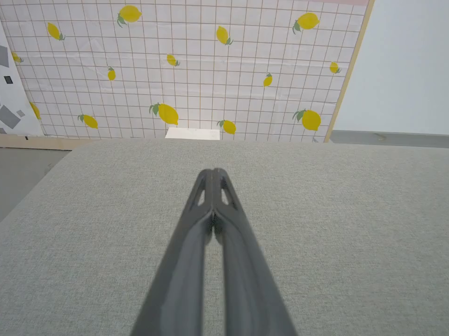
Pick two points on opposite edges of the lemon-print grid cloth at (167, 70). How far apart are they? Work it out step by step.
True span ~ 125.9 cm
Opposite edges: (18, 70), (346, 70)
Apparent span = 346 - 18 = 328 px
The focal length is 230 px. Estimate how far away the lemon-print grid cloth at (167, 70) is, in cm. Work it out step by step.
Depth = focal length * true span / apparent span = 230 * 125.9 / 328 = 88.3 cm
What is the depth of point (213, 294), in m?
0.212
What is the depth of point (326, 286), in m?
0.218
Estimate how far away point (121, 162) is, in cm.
40.7
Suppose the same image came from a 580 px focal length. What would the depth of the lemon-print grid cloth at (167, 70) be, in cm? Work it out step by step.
Depth = focal length * true span / apparent span = 580 * 125.9 / 328 = 222.6 cm
